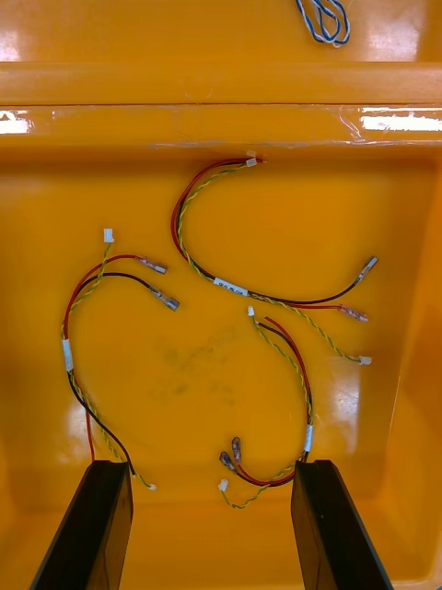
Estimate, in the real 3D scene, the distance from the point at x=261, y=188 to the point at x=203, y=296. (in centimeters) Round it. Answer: Approx. 8 centimeters.
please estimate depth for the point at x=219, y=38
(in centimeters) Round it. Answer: Approx. 19 centimeters.
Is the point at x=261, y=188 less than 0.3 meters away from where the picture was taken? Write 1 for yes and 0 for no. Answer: 1
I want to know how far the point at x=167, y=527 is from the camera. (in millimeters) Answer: Approx. 282 millimeters.
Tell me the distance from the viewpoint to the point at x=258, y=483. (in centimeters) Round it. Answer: Approx. 29 centimeters.
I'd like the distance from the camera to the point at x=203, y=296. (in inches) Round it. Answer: Approx. 9 inches.
